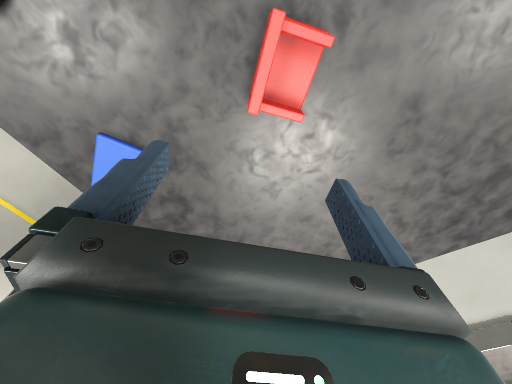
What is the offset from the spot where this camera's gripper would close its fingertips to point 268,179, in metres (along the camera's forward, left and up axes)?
(0.310, -0.027, 0.013)

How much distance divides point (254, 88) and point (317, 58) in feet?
0.35

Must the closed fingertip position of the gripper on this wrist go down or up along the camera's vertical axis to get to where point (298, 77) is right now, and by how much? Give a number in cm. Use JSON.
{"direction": "up", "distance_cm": 16.6}

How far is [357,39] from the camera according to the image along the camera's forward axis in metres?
0.33

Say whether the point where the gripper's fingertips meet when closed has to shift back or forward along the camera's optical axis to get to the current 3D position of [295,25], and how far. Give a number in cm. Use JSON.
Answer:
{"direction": "forward", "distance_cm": 13.5}

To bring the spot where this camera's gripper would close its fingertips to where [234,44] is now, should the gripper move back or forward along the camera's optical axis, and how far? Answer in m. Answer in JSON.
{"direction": "forward", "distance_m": 0.180}

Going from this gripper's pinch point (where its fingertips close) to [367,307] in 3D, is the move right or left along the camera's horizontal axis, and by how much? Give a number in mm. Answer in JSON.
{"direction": "right", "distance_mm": 31}

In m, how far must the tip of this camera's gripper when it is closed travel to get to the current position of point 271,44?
0.23

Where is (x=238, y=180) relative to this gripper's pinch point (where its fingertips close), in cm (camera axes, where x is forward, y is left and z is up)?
(31.0, 3.4, 1.1)

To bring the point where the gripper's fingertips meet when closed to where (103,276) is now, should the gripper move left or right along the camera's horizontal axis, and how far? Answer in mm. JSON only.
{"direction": "left", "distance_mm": 32}

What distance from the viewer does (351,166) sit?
1.467 feet

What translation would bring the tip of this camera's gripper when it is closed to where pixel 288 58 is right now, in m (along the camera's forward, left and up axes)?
(0.184, -0.050, 0.187)

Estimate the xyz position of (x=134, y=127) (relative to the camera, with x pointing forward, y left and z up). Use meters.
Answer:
(0.400, 0.216, 0.115)

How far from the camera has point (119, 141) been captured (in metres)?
0.40

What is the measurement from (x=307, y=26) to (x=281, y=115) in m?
0.12

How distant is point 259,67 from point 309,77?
9.0cm

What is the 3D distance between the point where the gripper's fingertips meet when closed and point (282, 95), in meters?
0.26

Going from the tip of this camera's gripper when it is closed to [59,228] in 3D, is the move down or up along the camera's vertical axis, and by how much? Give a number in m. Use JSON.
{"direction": "down", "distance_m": 0.023}

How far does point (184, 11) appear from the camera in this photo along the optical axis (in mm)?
311

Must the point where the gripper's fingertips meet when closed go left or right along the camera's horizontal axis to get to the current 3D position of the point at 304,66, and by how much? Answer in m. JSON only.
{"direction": "right", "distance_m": 0.075}
